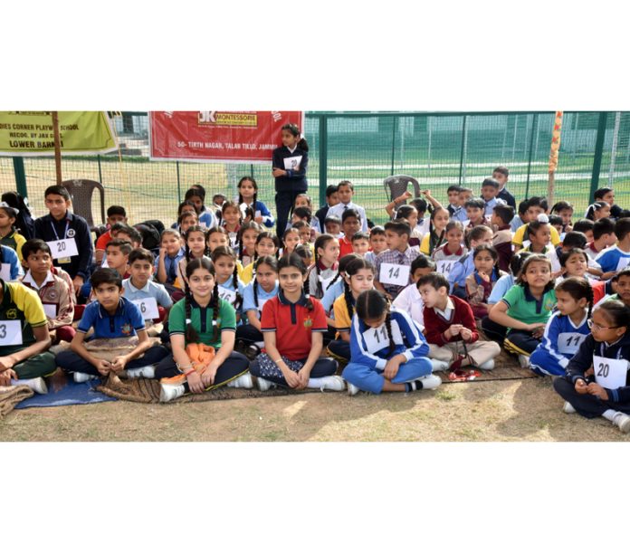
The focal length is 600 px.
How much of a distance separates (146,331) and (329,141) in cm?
626

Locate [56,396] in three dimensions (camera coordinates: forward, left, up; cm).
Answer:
(432, 188, -87)

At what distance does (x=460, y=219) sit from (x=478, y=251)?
2662 millimetres

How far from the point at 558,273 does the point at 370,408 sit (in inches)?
104

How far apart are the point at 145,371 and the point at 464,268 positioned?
322 cm

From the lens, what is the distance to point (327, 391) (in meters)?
4.40

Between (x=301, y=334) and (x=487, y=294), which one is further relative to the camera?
(x=487, y=294)

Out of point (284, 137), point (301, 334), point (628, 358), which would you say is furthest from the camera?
point (284, 137)

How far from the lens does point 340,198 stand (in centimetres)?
796

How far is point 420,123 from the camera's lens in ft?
34.6

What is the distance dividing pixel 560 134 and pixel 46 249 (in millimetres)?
9685

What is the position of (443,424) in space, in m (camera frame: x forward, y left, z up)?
(3.88, -0.84, -0.96)

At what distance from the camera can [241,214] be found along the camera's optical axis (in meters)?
7.53

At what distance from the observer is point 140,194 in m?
13.0

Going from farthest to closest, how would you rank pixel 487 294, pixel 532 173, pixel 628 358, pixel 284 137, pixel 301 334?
pixel 532 173, pixel 284 137, pixel 487 294, pixel 301 334, pixel 628 358

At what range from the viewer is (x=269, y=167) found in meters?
10.7

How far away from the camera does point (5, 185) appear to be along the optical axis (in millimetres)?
11445

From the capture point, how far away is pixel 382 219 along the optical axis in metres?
11.8

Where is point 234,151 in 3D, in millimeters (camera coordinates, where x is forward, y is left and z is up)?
(9680, 1303, 2031)

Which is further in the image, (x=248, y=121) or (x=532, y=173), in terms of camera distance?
(x=532, y=173)

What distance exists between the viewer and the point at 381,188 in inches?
477

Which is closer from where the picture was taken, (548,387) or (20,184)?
(548,387)

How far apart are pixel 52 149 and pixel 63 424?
6.55 meters
